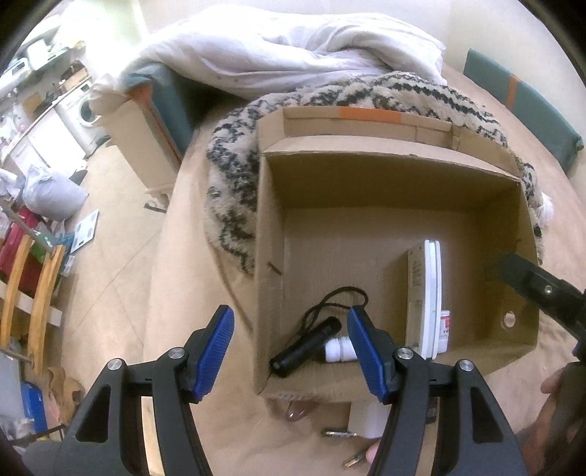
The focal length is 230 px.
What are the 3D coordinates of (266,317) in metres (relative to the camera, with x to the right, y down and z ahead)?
(-0.018, 0.051, 0.165)

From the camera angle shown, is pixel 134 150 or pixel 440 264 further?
pixel 134 150

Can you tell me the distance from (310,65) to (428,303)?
0.510 meters

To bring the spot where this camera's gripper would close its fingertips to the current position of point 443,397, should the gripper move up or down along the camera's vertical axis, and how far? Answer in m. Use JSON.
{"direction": "down", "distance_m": 0.019}

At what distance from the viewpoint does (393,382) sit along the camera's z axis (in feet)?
0.195

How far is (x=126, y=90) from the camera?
25.8cm

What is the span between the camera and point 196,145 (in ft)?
1.410

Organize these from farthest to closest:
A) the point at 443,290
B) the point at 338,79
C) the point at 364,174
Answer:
1. the point at 338,79
2. the point at 443,290
3. the point at 364,174

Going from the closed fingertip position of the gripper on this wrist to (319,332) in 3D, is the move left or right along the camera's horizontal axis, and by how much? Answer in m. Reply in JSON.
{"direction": "right", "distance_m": 0.028}

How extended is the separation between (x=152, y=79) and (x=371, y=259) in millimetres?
479

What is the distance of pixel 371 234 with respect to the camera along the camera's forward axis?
0.250m

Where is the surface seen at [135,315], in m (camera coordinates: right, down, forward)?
(-0.634, 0.273, 0.739)

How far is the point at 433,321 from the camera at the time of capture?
0.181m

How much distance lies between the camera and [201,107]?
461 millimetres

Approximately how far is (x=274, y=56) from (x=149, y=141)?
0.521 meters

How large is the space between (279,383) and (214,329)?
9.4 cm

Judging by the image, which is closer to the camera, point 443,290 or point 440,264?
point 440,264

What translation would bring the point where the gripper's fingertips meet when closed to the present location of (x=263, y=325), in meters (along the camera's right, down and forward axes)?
(-0.019, 0.020, 0.025)

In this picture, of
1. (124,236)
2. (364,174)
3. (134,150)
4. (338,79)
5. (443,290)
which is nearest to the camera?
(364,174)

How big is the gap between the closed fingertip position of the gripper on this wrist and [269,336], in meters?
0.058

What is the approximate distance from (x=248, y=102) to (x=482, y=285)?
602 millimetres

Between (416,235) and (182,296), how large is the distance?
301 millimetres

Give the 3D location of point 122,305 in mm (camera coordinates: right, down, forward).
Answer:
(-727, 245, 760)

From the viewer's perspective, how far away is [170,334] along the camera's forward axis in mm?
240

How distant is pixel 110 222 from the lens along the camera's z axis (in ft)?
3.285

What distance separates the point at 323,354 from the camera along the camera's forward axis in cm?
21.2

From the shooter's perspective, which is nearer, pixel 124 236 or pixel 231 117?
pixel 231 117
